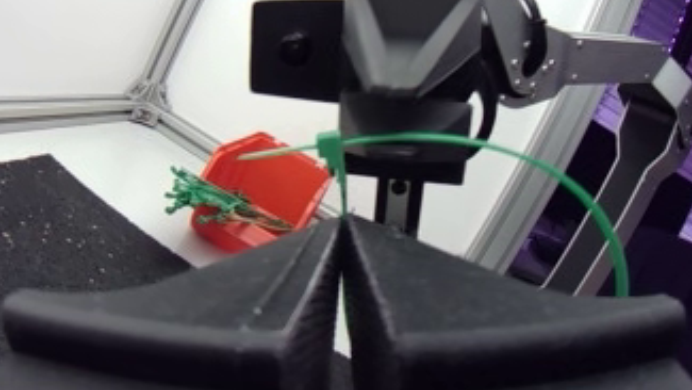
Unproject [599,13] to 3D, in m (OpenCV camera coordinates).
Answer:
(0.451, -0.299, 0.723)

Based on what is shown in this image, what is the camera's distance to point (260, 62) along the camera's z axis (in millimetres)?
208

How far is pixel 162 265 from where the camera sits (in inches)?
19.93

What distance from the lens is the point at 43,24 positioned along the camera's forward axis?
1.872 feet

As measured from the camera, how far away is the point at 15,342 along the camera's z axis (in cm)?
4.0

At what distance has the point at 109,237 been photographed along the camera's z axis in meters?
0.492

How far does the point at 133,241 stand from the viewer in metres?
0.510

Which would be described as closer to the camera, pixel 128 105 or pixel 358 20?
pixel 358 20

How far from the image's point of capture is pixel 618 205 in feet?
1.421

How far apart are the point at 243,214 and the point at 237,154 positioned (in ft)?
0.308

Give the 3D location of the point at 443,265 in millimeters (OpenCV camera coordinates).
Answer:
(15, 11, 72)

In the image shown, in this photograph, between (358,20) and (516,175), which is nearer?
(358,20)

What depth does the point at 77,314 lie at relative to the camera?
4.2cm

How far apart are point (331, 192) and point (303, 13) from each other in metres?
0.715

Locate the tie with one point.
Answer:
(535, 163)

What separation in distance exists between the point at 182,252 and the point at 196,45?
0.488 m

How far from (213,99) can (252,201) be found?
9.74 inches

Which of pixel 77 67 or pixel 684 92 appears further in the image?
pixel 77 67
